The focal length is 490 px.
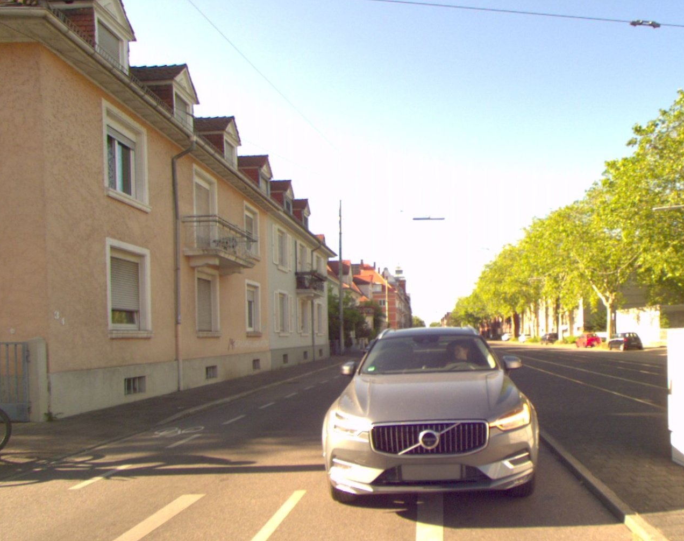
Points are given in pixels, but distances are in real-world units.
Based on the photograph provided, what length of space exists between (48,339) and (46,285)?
3.43 feet

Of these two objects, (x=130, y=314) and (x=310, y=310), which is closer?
(x=130, y=314)

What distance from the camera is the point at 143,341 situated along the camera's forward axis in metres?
13.2

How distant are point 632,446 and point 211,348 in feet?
45.5

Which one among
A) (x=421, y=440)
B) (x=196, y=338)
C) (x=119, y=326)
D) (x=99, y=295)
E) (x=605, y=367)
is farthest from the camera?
(x=605, y=367)

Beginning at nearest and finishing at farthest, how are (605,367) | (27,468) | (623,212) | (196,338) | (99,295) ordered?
(27,468) → (99,295) → (196,338) → (605,367) → (623,212)

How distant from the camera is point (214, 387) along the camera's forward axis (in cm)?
1655

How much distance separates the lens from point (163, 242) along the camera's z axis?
14.7 metres

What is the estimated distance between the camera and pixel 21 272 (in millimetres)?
10491

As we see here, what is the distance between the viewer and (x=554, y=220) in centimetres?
4595

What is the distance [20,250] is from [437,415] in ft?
31.3

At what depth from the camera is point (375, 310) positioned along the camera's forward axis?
205 ft

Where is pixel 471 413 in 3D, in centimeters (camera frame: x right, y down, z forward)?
(112, 121, 395)

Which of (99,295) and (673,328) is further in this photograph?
(673,328)

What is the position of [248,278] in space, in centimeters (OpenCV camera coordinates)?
(-355, 42, 2067)

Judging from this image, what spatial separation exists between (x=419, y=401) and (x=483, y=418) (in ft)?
2.26

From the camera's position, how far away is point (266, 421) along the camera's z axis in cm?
1035

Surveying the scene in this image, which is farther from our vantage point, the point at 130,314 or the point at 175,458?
the point at 130,314

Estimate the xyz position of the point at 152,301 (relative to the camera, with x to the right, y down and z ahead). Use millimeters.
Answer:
(-4789, 914, 13886)

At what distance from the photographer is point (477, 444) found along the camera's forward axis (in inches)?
136

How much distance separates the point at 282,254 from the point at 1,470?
19.2m

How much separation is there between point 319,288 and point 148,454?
21114 mm

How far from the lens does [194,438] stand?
29.2 ft
